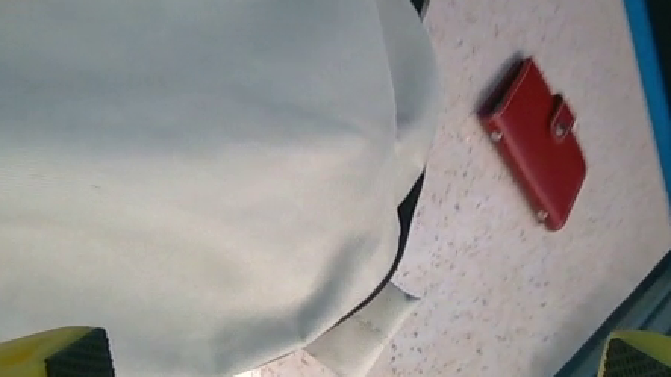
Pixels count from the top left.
Q: Is the red wallet neither right of the centre nor in the exact middle of the photo?
Options: no | yes
A: no
Q: To slide the bag located at column 118, row 70 toward the centre of the photo, which side of it should you push on, left or right?
Options: left | right
A: left
Q: Would taping a card over the right half of the image leave the red wallet mostly uncovered?
Options: yes | no
A: no
